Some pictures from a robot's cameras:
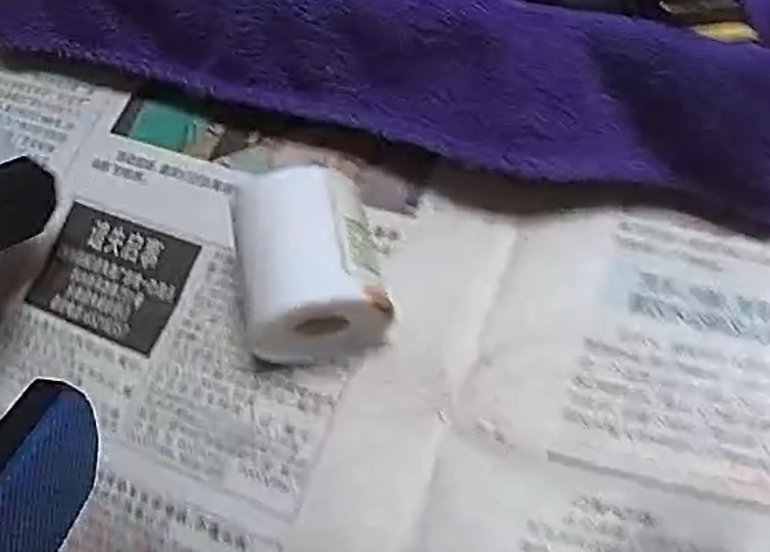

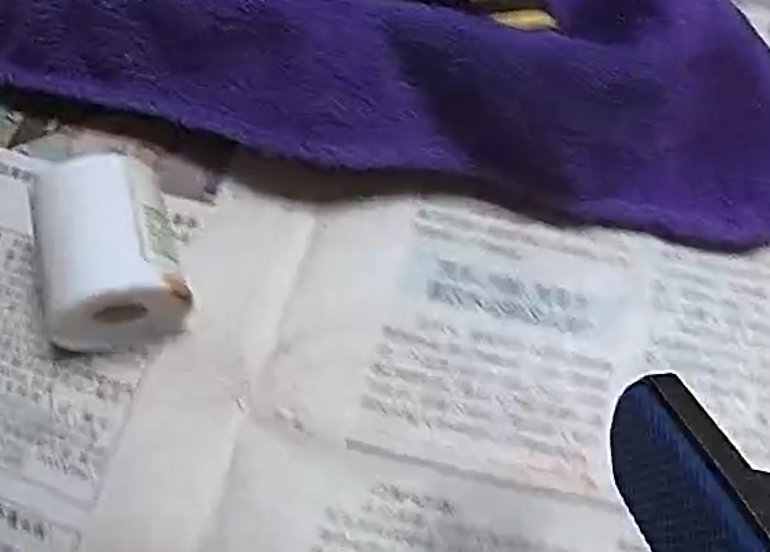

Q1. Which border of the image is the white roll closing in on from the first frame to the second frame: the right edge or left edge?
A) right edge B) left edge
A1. B

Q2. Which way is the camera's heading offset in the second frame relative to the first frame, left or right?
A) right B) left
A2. A

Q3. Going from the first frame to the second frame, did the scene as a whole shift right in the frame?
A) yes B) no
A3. B

